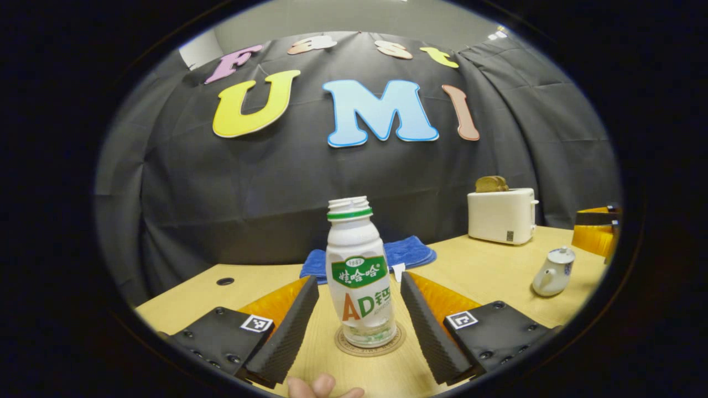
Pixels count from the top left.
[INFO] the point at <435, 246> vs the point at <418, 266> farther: the point at <435, 246>
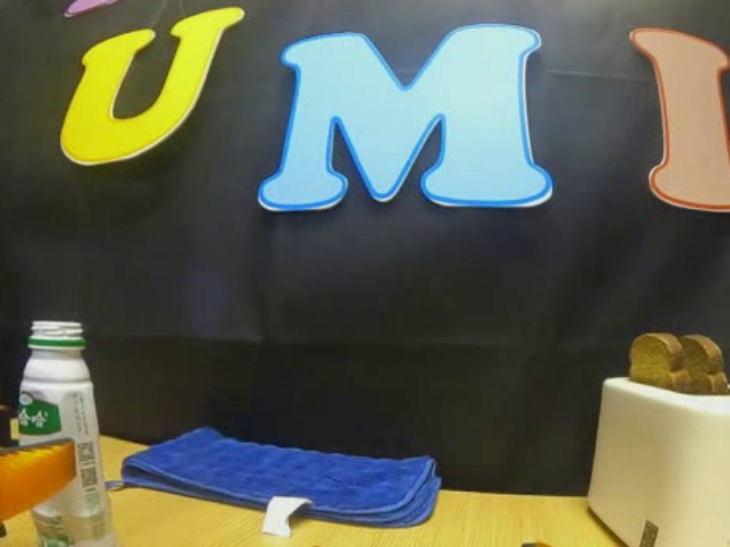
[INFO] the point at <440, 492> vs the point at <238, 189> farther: the point at <238, 189>
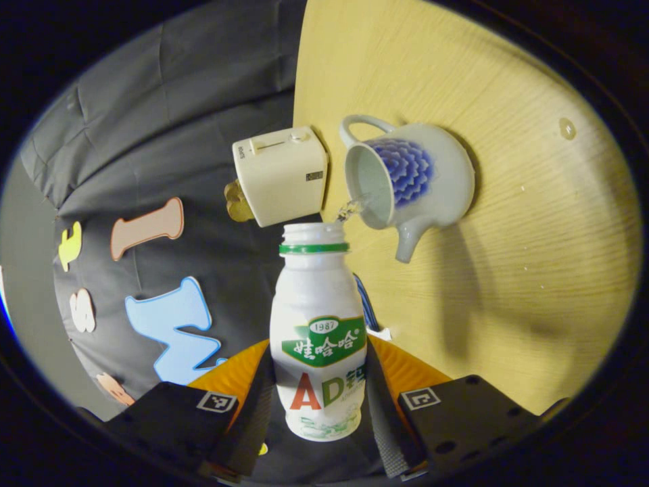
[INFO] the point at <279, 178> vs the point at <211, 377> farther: the point at <279, 178>
